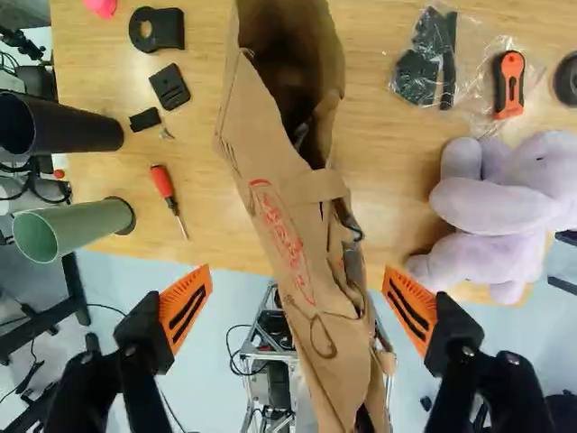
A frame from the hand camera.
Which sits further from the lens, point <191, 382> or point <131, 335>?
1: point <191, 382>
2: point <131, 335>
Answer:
1
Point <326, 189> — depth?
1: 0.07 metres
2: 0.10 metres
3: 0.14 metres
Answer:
3
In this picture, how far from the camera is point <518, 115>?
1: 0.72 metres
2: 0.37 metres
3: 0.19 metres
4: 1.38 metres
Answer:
2
